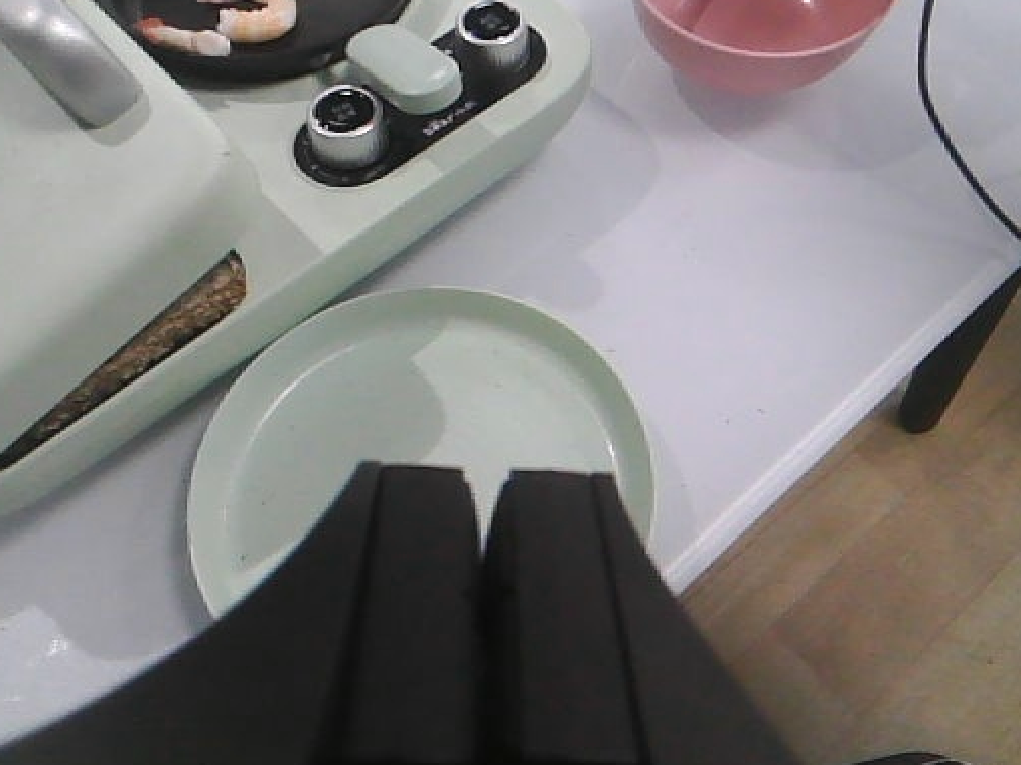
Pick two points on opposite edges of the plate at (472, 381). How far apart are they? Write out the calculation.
Actual size ~ 17.8 cm
Opposite edges: (194, 472), (626, 395)
Apparent size = sqrt((626 - 194)**2 + (472 - 395)**2) = 439 px
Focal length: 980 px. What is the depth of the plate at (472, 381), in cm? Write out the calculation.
Depth = focal length * actual size / apparent size = 980 * 17.8 / 439 = 39.7 cm
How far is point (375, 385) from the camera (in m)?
0.430
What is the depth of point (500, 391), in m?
0.427
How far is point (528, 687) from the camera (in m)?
0.074
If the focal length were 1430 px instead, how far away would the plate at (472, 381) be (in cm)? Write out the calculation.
Depth = focal length * actual size / apparent size = 1430 * 17.8 / 439 = 58.0 cm
